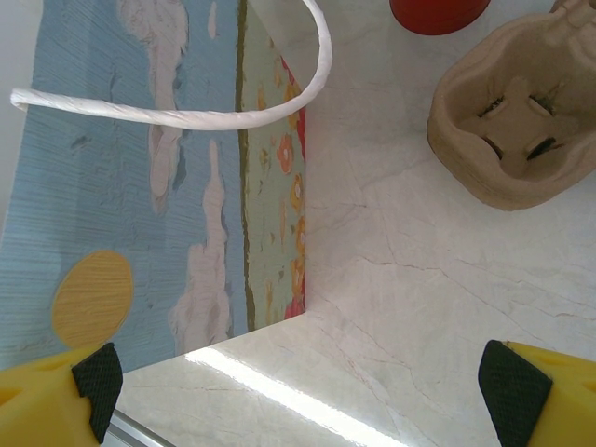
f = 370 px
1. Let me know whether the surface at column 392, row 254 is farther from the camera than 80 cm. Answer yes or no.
no
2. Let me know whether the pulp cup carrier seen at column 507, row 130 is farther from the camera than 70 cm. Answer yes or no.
no
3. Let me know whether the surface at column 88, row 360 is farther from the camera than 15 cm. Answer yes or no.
no
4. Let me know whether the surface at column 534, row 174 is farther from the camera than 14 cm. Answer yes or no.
yes
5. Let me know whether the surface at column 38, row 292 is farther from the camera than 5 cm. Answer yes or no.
yes
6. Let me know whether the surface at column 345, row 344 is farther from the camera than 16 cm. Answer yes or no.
yes
